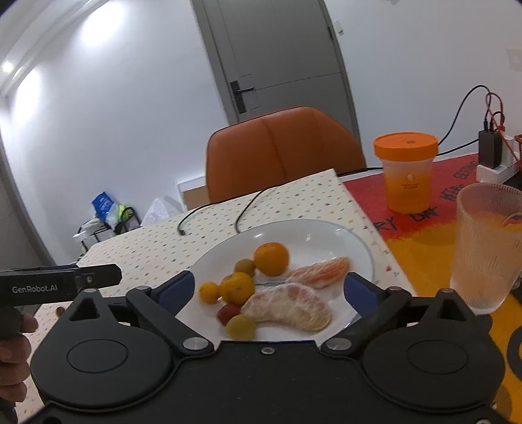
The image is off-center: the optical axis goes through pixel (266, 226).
Give three numbers, x, y, z, in cm: the position of the peeled pomelo segment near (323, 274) relative to the camera, with axes x right, y down, z forward.
(5.5, 5.8, 23.4)
